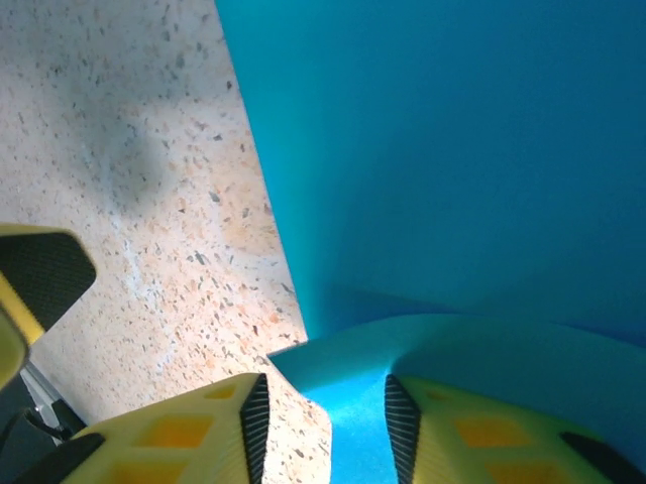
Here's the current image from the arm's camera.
Seen from the camera, the surface at (52, 104) lies at a depth of 15.7 cm.
In this image, the depth of the surface at (327, 49) is roughly 7.1 cm.
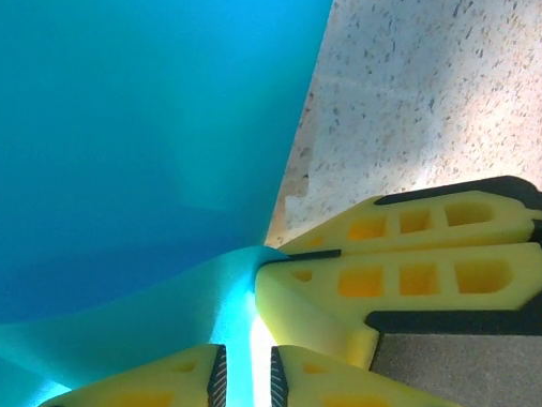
Seen from the camera, the surface at (382, 292) lies at a depth of 8.8 cm.
In this image, the depth of the surface at (327, 157) is roughly 12.8 cm.
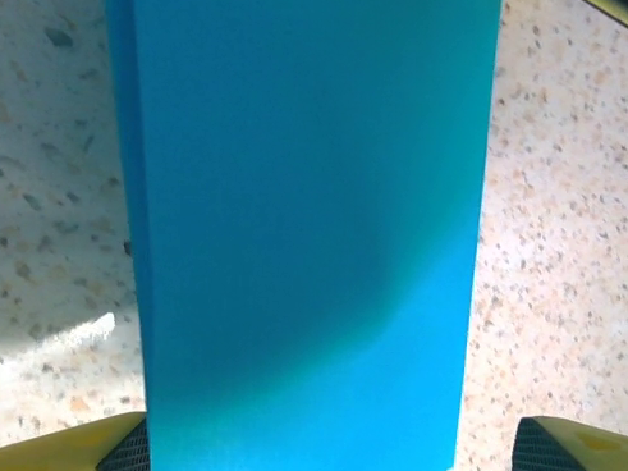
Seen from the camera, the surface at (243, 307) lies at a depth of 11.3 cm.
In this image, the depth of the surface at (113, 247) is roughly 10.8 cm.
